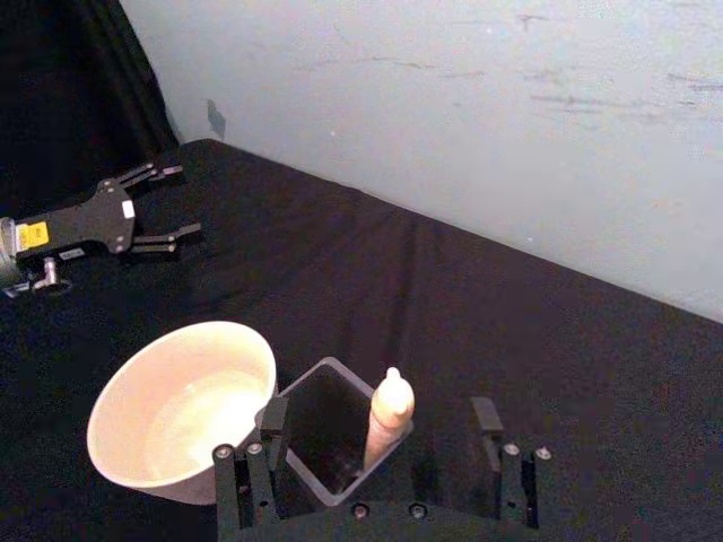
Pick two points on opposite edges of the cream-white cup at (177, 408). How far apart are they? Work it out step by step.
Physical size ≈ 12.8 cm
Edges: (134, 488), (225, 322)
Size in pixels = √((225 - 134)² + (488 - 322)²) = 189 px
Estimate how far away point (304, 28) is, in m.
0.514
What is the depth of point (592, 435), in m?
0.301
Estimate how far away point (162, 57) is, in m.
0.823
